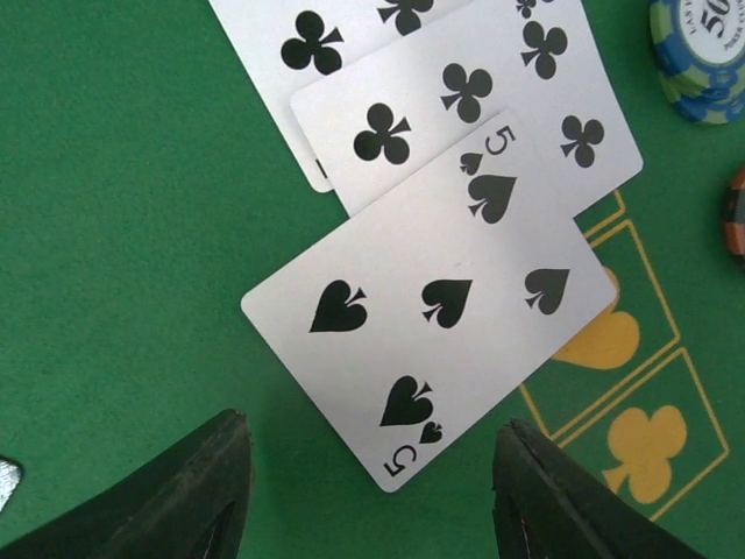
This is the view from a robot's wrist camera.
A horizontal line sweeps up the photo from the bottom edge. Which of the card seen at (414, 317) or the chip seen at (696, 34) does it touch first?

the card

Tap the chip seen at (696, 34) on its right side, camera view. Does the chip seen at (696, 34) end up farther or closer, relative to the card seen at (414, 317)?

closer

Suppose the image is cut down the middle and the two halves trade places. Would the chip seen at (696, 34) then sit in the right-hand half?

no

